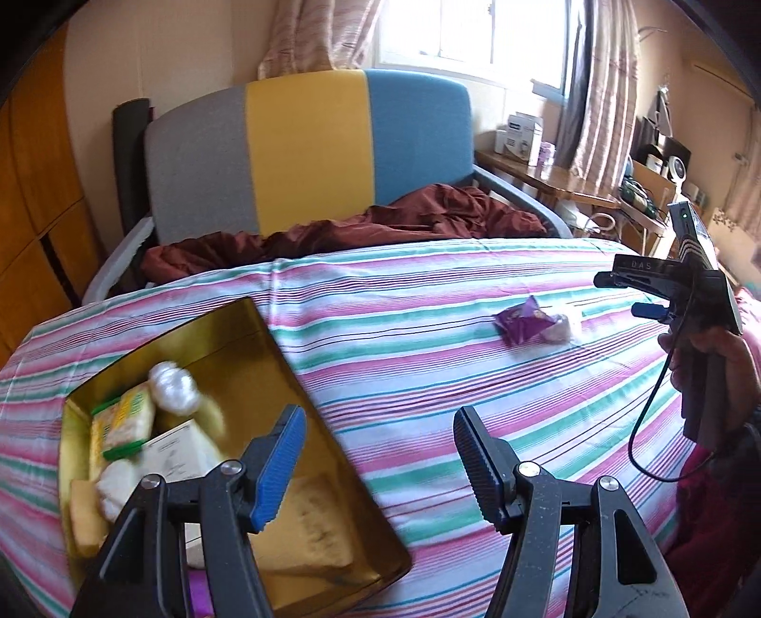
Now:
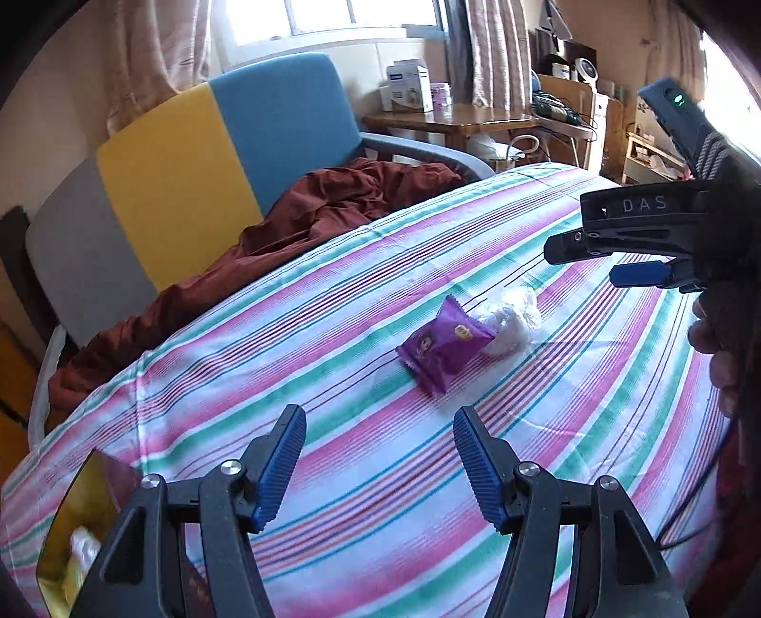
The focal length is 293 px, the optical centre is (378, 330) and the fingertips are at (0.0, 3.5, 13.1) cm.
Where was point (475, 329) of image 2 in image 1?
[545, 315]
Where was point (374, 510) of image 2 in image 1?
[467, 395]
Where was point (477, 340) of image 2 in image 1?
[545, 321]
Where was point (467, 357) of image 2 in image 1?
[535, 331]
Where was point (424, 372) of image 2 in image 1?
[508, 331]
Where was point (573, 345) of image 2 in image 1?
[596, 355]
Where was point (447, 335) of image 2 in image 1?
[528, 313]
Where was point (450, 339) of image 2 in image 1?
[530, 315]
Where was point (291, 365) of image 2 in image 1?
[422, 302]
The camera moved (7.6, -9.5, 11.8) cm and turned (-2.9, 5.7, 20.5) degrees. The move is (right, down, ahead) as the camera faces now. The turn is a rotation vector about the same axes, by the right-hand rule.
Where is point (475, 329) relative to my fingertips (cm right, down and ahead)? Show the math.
Match in image 1: (545, 315)
Lens distortion: too large to triangulate
Estimated depth ≈ 19.9 cm
Right of the camera ≈ 6.9 cm
Down from the camera ≈ -0.1 cm
Offset = (right, down, depth) − fingertips = (6.9, -0.1, 19.9) − (0.0, 3.5, 13.1) = (6.9, -3.6, 6.8) cm
Between the fingers? no
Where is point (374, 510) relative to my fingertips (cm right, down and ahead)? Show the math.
Match in image 1: (467, 395)
Lens distortion: too large to triangulate
Estimated depth ≈ 16.0 cm
Right of the camera ≈ -0.2 cm
Down from the camera ≈ 11.3 cm
Offset = (right, down, depth) − fingertips = (-0.2, 11.3, 16.0) − (0.0, 3.5, 13.1) = (-0.2, 7.8, 2.9) cm
Between the fingers? no
